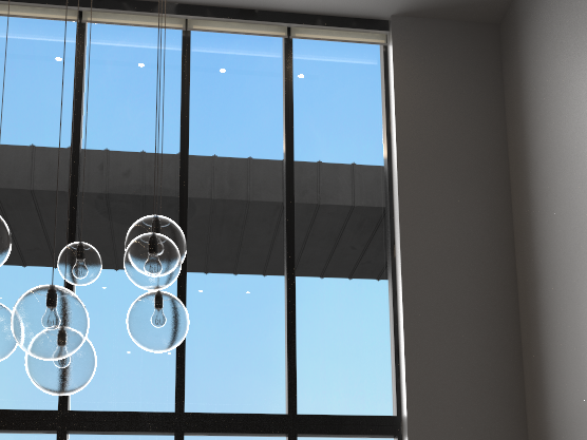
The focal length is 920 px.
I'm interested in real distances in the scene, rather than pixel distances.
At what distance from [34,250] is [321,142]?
8.26 ft

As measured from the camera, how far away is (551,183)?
22.7ft

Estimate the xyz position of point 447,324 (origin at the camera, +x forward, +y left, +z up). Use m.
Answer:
(7.21, -1.21, -0.81)

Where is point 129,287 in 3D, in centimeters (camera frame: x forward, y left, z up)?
(728, 128, -53)

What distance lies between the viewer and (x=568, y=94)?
6.78 m

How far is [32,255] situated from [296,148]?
7.64ft

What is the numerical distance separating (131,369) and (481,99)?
3.70 metres

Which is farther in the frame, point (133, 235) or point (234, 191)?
point (234, 191)

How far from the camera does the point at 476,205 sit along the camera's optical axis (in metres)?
7.67

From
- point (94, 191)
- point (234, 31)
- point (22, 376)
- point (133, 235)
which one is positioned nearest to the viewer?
point (133, 235)

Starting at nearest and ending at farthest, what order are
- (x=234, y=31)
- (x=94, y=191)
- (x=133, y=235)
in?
(x=133, y=235) → (x=94, y=191) → (x=234, y=31)

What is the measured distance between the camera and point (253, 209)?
7688 millimetres

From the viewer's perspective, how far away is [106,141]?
25.4ft

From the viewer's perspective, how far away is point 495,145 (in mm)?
7917

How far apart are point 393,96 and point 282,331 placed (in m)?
2.21

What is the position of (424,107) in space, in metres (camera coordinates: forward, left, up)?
(7.97, -1.09, 0.91)

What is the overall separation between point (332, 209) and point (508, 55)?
1980mm

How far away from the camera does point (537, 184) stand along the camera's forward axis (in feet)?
23.6

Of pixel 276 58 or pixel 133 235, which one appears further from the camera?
pixel 276 58

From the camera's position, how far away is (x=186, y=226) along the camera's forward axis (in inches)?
293

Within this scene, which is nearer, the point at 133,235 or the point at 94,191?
the point at 133,235

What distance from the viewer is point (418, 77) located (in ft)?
26.5

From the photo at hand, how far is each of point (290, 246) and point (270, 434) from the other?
60.5 inches
